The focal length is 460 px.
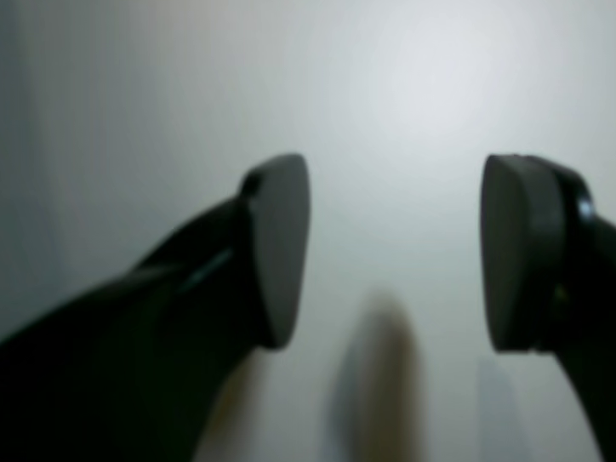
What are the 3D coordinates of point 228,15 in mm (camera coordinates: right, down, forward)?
(-31, -86, 192)

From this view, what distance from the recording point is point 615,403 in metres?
0.068

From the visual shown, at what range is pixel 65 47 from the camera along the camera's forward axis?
0.196 meters

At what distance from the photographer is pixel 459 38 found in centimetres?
18.2

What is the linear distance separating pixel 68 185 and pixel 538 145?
17.9 centimetres

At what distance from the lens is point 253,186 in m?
0.087

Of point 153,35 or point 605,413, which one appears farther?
point 153,35

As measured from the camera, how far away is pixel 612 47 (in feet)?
0.574

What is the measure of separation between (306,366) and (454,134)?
4.09 inches

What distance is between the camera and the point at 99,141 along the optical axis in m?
0.189

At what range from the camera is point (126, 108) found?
190mm

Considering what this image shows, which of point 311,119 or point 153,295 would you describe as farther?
point 311,119

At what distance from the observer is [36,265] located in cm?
18.4

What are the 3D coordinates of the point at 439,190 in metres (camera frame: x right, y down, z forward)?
(0.051, -0.016, 0.173)

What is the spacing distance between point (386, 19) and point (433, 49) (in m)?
0.023

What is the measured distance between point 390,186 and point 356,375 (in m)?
0.070

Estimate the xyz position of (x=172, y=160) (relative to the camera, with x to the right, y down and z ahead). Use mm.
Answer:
(-49, -27, 185)

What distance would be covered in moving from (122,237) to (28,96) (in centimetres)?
6.6

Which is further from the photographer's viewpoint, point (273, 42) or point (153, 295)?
point (273, 42)

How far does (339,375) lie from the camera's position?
0.543 feet
